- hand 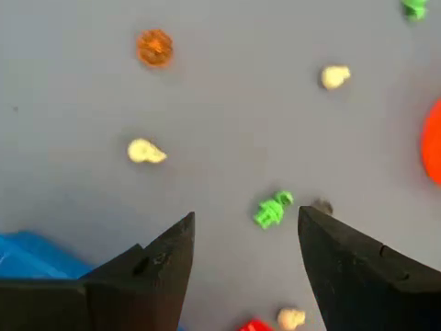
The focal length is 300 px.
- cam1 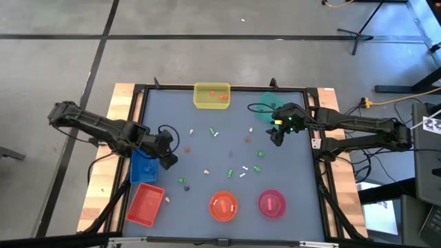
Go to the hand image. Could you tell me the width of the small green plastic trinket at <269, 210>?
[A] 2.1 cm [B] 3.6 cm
[A]
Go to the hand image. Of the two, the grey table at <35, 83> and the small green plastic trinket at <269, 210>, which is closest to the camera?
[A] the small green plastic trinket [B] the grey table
[B]
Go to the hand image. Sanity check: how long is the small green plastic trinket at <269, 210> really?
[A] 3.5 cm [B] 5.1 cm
[A]
